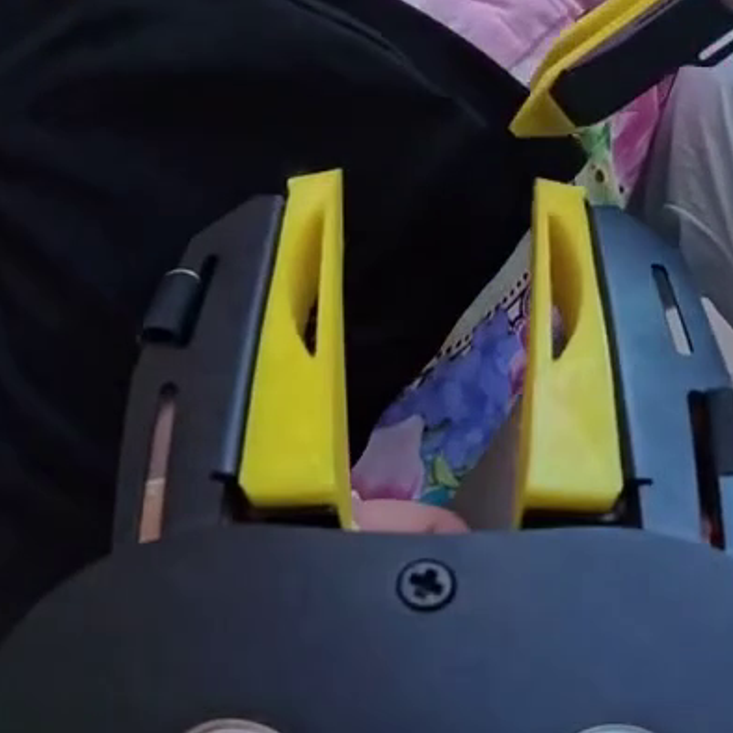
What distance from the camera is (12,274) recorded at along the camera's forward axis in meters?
0.190

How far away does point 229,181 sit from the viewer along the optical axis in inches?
8.15

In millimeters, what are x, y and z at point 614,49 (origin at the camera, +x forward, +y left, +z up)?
(126, -76, 93)

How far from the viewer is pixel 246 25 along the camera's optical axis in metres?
0.218

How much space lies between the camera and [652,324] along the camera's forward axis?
8.1 cm

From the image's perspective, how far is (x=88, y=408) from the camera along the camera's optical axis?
7.43 inches

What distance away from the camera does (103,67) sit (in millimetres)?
211

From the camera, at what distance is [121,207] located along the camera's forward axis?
200 millimetres

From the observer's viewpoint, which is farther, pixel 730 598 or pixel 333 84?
pixel 333 84

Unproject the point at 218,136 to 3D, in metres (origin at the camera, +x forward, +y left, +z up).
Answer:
(0.210, 0.067, 0.095)

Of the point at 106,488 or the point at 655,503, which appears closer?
the point at 655,503

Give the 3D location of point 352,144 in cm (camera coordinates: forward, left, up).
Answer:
(21.3, 0.8, 9.4)

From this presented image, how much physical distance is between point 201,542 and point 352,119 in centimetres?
19.8

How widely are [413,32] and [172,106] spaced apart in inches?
5.09

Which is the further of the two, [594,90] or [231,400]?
[594,90]

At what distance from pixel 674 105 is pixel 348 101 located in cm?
21.9

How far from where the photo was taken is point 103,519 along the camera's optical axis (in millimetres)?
189

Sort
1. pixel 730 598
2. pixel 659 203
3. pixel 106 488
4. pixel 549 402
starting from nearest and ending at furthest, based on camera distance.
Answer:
pixel 730 598
pixel 549 402
pixel 106 488
pixel 659 203

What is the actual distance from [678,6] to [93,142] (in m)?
0.238

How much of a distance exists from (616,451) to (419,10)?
25.7cm

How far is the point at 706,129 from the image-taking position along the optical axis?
24.8 cm

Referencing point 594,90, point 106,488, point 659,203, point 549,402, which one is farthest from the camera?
point 659,203

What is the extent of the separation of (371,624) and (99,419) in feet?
0.542
